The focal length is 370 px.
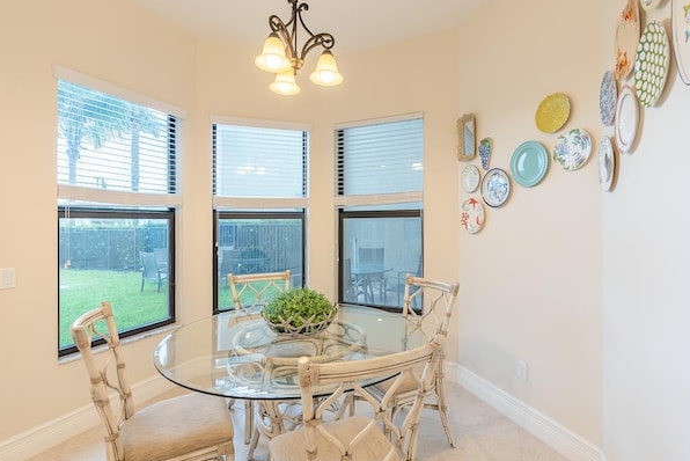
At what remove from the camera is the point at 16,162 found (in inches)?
83.0

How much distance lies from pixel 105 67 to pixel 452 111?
260cm

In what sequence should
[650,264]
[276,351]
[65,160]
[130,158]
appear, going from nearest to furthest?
1. [650,264]
2. [276,351]
3. [65,160]
4. [130,158]

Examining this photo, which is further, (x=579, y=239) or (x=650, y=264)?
(x=579, y=239)

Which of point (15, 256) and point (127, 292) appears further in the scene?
point (127, 292)

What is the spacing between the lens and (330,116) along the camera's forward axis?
3.52 m

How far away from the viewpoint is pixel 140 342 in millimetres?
2826

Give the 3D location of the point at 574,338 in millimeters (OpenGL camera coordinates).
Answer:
(1312, -619, -2082)

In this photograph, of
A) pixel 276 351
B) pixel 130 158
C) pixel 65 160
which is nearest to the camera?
pixel 276 351

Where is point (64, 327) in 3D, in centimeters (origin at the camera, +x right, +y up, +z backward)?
(-185, -64, -243)

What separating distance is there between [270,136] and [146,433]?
8.67 feet

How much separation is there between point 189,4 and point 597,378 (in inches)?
142

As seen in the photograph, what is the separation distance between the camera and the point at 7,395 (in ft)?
6.76

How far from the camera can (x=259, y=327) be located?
7.61 ft

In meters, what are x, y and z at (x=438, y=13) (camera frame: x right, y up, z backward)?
(0.73, 1.69, -2.89)

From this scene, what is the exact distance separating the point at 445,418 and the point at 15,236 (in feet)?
8.86

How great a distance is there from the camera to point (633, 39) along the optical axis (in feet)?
4.98

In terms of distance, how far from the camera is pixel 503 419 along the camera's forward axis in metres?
2.47

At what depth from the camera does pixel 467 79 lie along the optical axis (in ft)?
9.83

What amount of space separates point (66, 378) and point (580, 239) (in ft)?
10.6

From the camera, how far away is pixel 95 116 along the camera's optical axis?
2596 millimetres

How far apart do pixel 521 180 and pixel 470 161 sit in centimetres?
56

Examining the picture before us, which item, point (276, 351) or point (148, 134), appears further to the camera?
point (148, 134)
